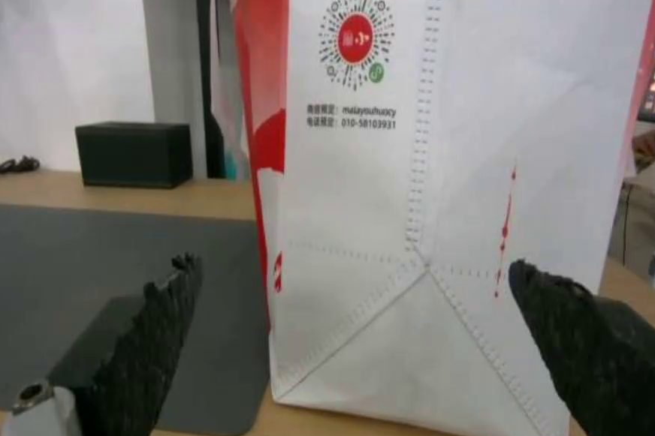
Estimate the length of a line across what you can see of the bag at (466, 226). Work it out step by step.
Actual span ≈ 21.6 cm
Opposite edges: (261, 226), (611, 226)
Span in the image = 611 − 261 = 350 px
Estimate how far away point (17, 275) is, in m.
0.452
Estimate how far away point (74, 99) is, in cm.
87.2
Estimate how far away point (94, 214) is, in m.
0.637
